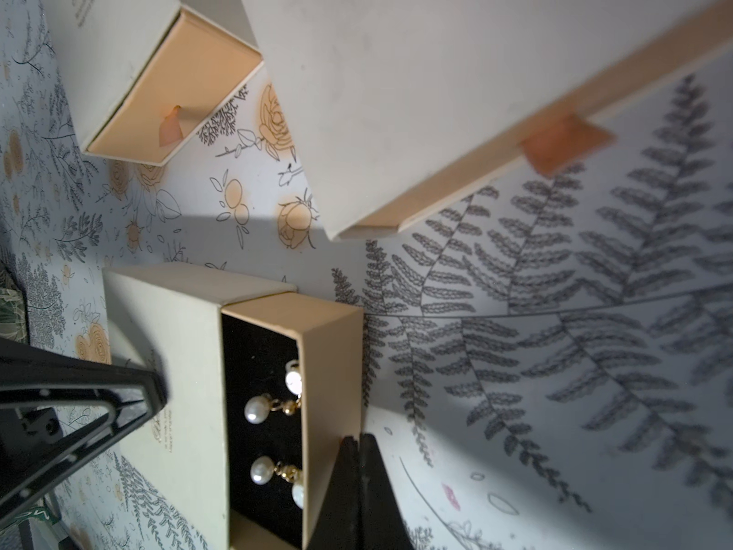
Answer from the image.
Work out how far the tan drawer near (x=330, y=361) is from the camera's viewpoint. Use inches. I'd say 3.6 inches.
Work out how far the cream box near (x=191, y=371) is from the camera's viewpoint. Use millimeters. Looks like 108 millimeters.
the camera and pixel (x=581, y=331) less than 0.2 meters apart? Yes.
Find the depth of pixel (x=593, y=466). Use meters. Looks like 0.081 meters.
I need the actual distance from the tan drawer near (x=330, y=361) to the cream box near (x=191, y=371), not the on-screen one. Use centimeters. I'd say 5.6 centimeters.
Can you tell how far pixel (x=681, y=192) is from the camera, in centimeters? Close to 6.8 centimeters.
